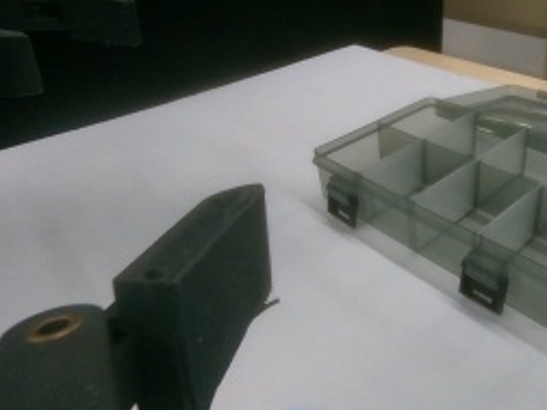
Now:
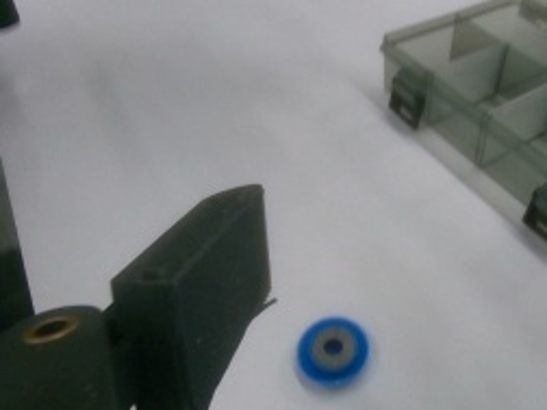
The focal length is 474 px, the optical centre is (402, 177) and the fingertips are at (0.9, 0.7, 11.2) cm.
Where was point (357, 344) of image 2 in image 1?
out of view
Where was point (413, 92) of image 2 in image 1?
[346, 194]
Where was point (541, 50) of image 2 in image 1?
[457, 141]
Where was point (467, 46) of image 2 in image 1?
[391, 147]
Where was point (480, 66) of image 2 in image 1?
[404, 162]
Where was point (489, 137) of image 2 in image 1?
[418, 222]
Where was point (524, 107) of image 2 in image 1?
[445, 191]
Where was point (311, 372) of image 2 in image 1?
out of view
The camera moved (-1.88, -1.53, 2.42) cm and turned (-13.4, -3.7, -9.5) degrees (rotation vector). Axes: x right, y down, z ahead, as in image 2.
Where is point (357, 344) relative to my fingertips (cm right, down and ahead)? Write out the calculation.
Match in image 1: out of view, so can't triangulate
Estimated depth: about 19.3 cm
Right of the camera = (x - centre x) * depth / focal length = (357 - 402) * 19.3 / 474 = -1.8 cm
Down from the camera = (y - centre y) * depth / focal length = (344 - 177) * 19.3 / 474 = 6.8 cm
Offset = (right, down, depth) - fingertips = (-1.8, 6.8, 19.3) - (0.9, 0.7, 11.2) = (-2.7, 6.1, 8.1) cm
Is that point where the fingertips would close? no
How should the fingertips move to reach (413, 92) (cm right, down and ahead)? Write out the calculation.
Match in image 1: (346, 194)
Lens distortion: small
With the camera's turn undone = (346, 194) rotated by (13.4, 3.7, 9.5) degrees = (383, 75)
Disparity in x = 383 - 413 = -30 px
Pixels from centre = 383 - 402 = -19 px
Depth = (focal length * move right - pixels from centre * move ahead) / disparity = (474 * (-1.88) - (-19) * 2.42) / (-30) = (-891.12 - (-45.98)) / (-30) = -845.14 / (-30) = 28.2 cm
Right of the camera = (x - centre x) * depth / focal length = (413 - 402) * 28.2 / 474 = 0.7 cm
Down from the camera = (y - centre y) * depth / focal length = (92 - 177) * 28.2 / 474 = -5.1 cm
Offset = (right, down, depth) - fingertips = (0.7, -5.1, 28.2) - (0.9, 0.7, 11.2) = (-0.2, -5.8, 17.0) cm
Is that point where the fingertips would close? no
